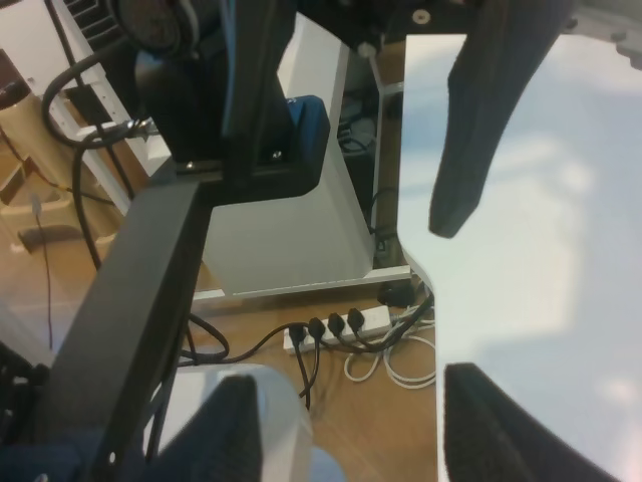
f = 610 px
What depth does the camera see the spot at pixel (x=452, y=380) at? Roughly is fine. -> 11 cm.
What depth does the camera see the spot at pixel (x=219, y=213) at? Roughly is fine. -> 102 cm.
What depth does the camera see the spot at pixel (x=293, y=356) at? Roughly is fine. -> 114 cm.
What depth does the camera see the spot at pixel (x=19, y=248) at? Roughly is fine. -> 164 cm.
What depth does the camera see the spot at pixel (x=406, y=52) at? Roughly is fine. -> 57 cm.
What depth does the camera see the spot at pixel (x=240, y=247) at? Roughly is fine. -> 108 cm.
how far away is the spot at pixel (x=156, y=117) from the camera in this shot
Roughly is fine. -> 42 cm.
